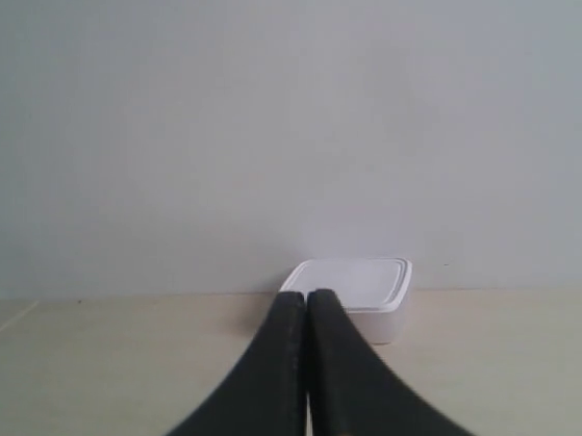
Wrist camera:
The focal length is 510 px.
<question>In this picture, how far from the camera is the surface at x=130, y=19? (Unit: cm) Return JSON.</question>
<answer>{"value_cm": 73.6}</answer>
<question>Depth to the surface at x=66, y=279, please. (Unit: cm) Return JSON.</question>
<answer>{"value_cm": 104.0}</answer>
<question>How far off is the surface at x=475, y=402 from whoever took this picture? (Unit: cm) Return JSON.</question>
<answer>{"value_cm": 58.8}</answer>
